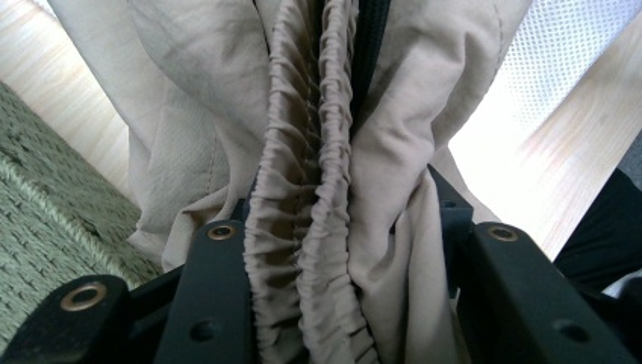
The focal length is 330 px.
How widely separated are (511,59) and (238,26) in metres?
0.271

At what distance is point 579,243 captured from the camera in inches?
13.48

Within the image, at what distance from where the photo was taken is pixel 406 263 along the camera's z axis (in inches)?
2.89

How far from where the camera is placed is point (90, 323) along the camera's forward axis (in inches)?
2.00

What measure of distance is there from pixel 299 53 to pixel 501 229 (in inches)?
2.37

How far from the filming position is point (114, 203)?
0.221 meters

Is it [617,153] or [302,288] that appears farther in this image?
[617,153]

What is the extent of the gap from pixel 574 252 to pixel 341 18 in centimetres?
39.2

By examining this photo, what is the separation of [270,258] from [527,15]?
0.306 m

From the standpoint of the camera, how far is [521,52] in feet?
0.907

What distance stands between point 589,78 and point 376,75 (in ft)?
1.074

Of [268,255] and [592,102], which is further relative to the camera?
[592,102]

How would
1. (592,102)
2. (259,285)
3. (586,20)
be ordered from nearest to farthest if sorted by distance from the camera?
(259,285) → (586,20) → (592,102)

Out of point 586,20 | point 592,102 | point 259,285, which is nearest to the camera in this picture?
point 259,285

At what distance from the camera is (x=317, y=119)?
77mm

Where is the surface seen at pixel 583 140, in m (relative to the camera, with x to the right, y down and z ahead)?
(0.234, -0.037, 0.290)

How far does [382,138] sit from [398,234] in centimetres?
2.2

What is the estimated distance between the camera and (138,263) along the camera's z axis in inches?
6.36

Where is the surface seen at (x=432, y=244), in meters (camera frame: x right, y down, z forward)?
(0.024, 0.014, 0.072)

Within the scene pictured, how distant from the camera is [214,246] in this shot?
2.82 inches

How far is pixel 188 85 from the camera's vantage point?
0.343 feet

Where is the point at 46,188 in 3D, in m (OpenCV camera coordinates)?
(-0.130, 0.003, 0.154)
